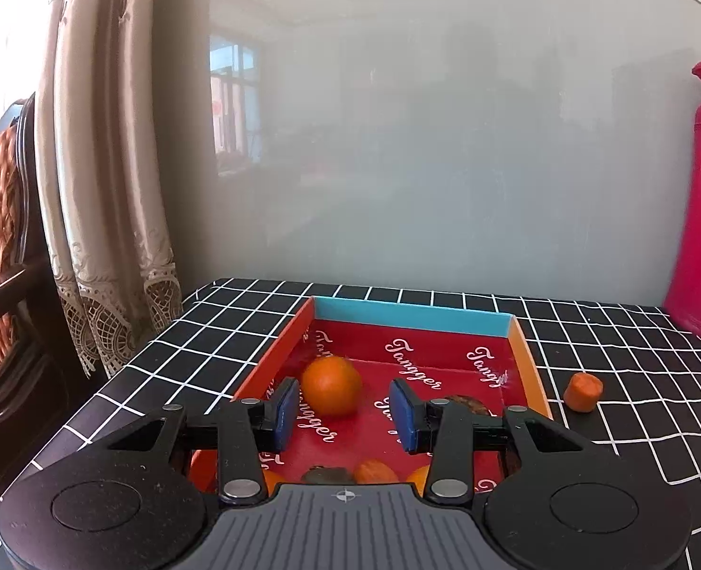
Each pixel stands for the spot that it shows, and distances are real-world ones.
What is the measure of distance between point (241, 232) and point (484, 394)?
15.89 inches

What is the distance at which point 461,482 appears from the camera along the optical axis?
2.40 inches

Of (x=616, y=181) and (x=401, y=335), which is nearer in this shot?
(x=401, y=335)

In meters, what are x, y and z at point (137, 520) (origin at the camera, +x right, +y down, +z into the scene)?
(-0.037, 0.040, 0.043)

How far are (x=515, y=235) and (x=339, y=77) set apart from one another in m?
0.30

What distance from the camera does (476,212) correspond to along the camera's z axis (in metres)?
0.43

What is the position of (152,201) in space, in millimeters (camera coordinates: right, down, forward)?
(-282, -123, 442)

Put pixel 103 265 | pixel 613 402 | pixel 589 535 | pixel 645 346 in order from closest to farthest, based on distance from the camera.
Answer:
pixel 589 535, pixel 613 402, pixel 645 346, pixel 103 265

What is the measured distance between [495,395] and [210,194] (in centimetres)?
46.3

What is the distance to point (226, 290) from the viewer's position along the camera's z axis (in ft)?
1.45

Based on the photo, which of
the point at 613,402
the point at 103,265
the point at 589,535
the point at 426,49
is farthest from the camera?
the point at 103,265

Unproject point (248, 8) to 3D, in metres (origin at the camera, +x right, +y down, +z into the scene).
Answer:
(-0.141, -0.394, 0.373)

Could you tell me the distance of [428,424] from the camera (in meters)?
0.10

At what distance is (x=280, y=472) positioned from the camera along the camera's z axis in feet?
0.63

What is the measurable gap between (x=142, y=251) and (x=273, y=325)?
261 mm

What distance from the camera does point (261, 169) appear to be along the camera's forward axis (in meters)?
0.47

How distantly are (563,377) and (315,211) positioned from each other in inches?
14.25

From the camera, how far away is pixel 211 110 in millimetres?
444

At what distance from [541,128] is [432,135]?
14.2 cm

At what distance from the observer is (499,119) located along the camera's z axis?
37.5 centimetres

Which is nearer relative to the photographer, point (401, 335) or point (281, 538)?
point (281, 538)

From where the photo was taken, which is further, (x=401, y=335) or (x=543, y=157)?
(x=543, y=157)

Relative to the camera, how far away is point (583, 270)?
0.42 metres
